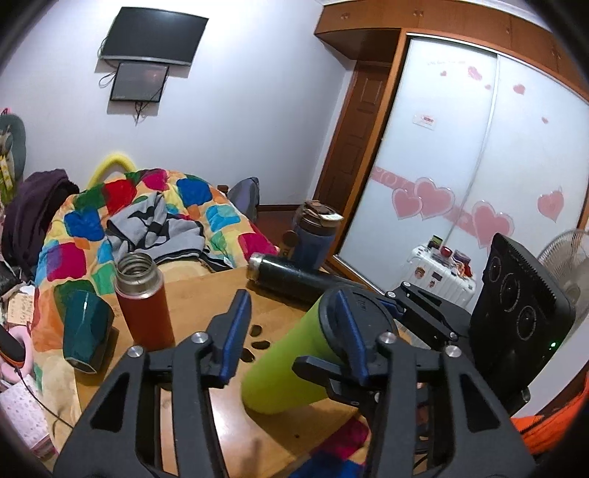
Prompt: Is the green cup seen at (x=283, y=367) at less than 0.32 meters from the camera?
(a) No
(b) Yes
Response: b

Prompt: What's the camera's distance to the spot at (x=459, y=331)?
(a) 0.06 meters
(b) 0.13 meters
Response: b

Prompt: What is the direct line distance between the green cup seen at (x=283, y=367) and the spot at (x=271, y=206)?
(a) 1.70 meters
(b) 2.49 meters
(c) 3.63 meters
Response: b

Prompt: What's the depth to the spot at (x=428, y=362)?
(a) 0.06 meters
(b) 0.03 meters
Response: a

